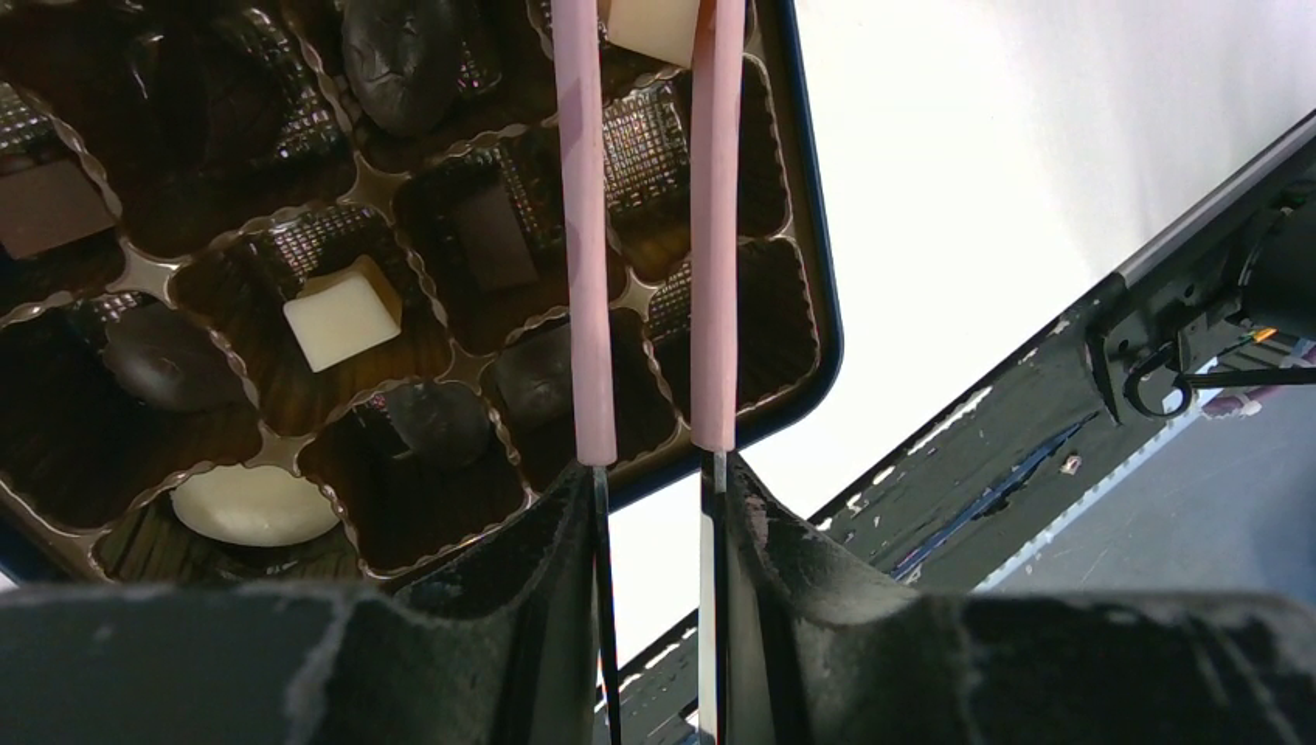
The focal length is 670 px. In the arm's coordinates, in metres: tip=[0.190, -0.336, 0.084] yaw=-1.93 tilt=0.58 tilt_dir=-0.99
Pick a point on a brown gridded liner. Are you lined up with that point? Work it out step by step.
Brown gridded liner: at (221, 241)
Spot straight below the gripper: (602, 379)
Offset right in the picture ≈ -0.078 m
Offset up in the picture ≈ 0.050 m
Picture right, in the arm's axes = (cos(yaw), sin(yaw)) = (cos(-1.93), sin(-1.93)) = (-0.352, -0.936)
Picture up, in the arm's axes = (-sin(yaw), cos(yaw)) = (0.936, -0.352)
Move = offset right × picture right + offset up × picture up = -0.078 × (-0.352, -0.936) + 0.050 × (0.936, -0.352) = (0.074, 0.055) m
Target = tip + move = (0.190, -0.336) + (0.074, 0.055) = (0.264, -0.281) m
Length of the move = √(0.074² + 0.055²) = 0.092 m
Lined up (within 0.02 m)? 0.092 ≥ 0.02, so no
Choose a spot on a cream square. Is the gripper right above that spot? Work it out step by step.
Cream square: at (345, 311)
Spot straight below the gripper: (602, 379)
Offset right in the picture ≈ -0.061 m
Offset up in the picture ≈ 0.031 m
Picture right, in the arm's axes = (cos(yaw), sin(yaw)) = (cos(-1.93), sin(-1.93)) = (-0.352, -0.936)
Picture up, in the arm's axes = (-sin(yaw), cos(yaw)) = (0.936, -0.352)
Move = offset right × picture right + offset up × picture up = -0.061 × (-0.352, -0.936) + 0.031 × (0.936, -0.352) = (0.050, 0.046) m
Target = tip + move = (0.190, -0.336) + (0.050, 0.046) = (0.240, -0.290) m
Length of the move = √(0.050² + 0.046²) = 0.068 m
Lined up (within 0.02 m)? 0.068 ≥ 0.02, so no
